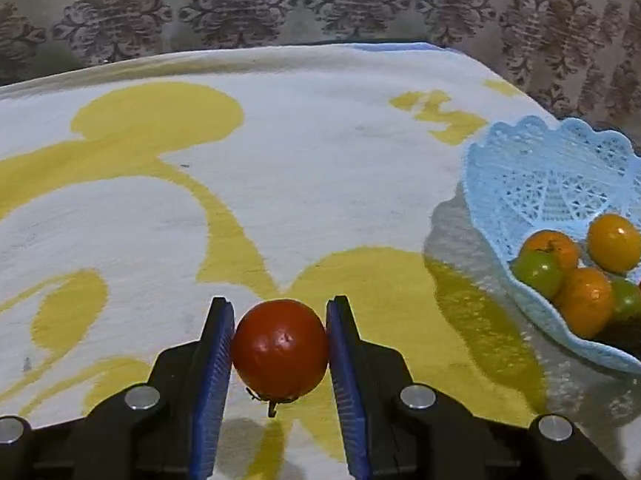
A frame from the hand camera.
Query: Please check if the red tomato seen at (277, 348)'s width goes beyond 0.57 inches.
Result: yes
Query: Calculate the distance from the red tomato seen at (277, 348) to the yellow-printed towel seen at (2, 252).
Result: A string stretched from the red tomato seen at (277, 348) to the yellow-printed towel seen at (2, 252) would measure 9 inches.
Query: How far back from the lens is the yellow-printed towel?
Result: Looking through the camera, the yellow-printed towel is about 10 inches away.
